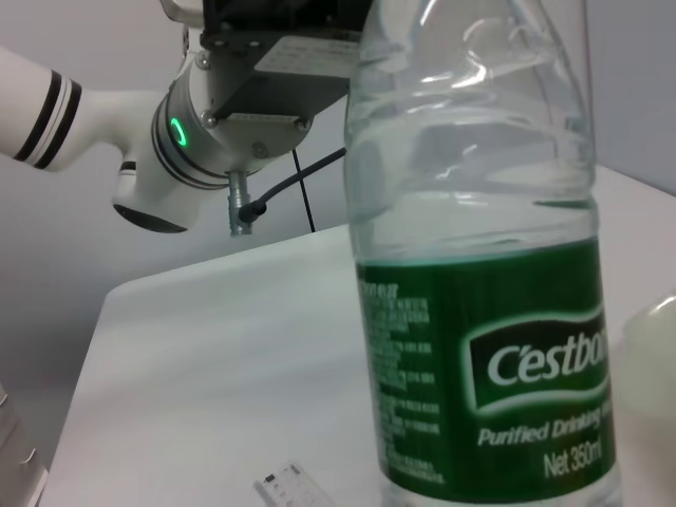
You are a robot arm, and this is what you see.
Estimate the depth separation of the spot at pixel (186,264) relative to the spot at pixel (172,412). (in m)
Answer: 0.285 m
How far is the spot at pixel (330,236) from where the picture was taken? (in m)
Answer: 0.741 m
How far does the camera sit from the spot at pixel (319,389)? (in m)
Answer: 0.473 m
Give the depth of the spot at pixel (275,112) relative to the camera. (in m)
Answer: 0.210 m
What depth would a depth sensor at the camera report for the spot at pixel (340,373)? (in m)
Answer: 0.485 m
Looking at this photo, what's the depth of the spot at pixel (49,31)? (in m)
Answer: 0.652 m
